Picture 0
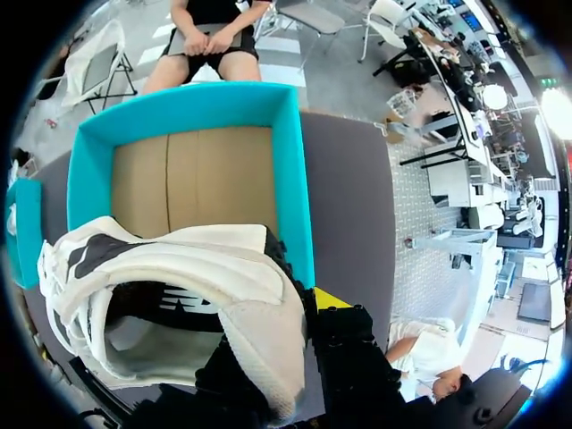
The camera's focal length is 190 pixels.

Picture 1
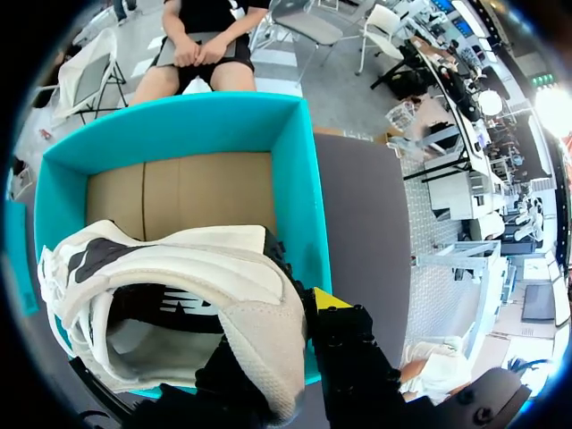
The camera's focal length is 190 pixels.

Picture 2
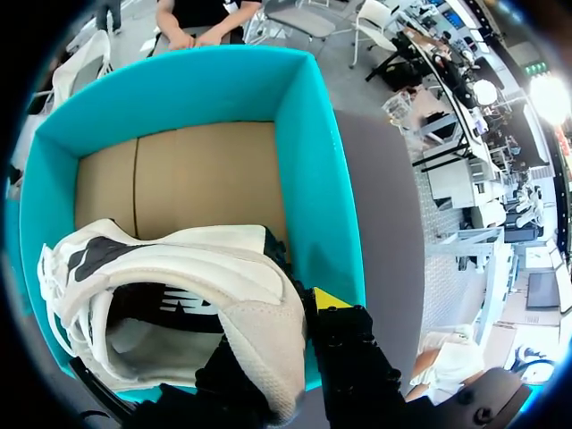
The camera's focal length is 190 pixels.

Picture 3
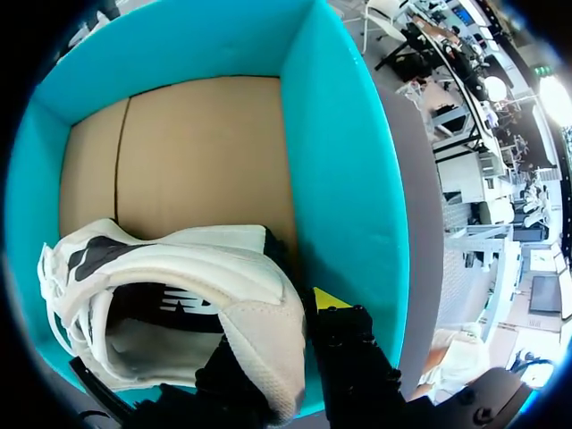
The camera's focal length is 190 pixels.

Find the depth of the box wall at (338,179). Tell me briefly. It's about 11.7 centimetres away.
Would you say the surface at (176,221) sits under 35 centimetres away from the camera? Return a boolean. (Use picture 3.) true
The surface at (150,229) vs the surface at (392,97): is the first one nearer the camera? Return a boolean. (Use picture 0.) true
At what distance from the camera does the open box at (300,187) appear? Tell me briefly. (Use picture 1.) The camera is 19.0 centimetres from the open box at (300,187).
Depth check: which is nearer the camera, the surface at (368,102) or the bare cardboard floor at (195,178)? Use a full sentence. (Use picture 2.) It looks like the bare cardboard floor at (195,178) is nearer.
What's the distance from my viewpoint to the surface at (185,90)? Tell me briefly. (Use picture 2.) I'd say 13.9 centimetres.
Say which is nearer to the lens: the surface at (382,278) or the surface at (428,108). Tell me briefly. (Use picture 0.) The surface at (382,278) is nearer.
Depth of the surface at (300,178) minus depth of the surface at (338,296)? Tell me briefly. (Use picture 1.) That's about -13.6 centimetres.
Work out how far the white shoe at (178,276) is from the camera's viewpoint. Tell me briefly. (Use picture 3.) Around 6.6 centimetres.
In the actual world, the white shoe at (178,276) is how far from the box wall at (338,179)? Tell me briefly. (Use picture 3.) I get 10.6 centimetres.
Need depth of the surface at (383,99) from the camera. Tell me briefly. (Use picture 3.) About 26.8 centimetres from the camera.
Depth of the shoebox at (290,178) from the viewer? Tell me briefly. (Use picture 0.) Depth: 26.2 centimetres.
